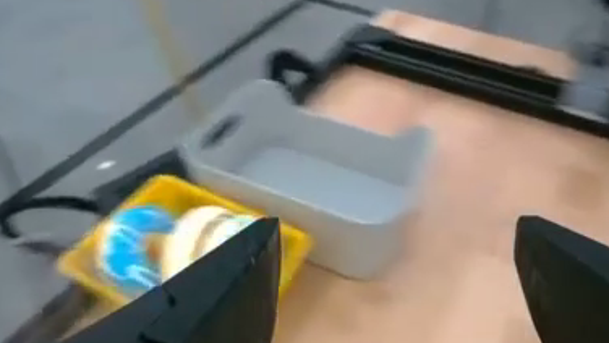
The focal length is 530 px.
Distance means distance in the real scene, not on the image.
dist point (297, 88) to point (598, 67)? Spell it out.
Thirty-nine centimetres.

How far away does point (130, 110) sit from the point where this was shot? Spell it out.
Two hundred ten centimetres.

How far away does point (381, 91) sit from the point where this was shot? Spell it out.
Sixty-six centimetres.

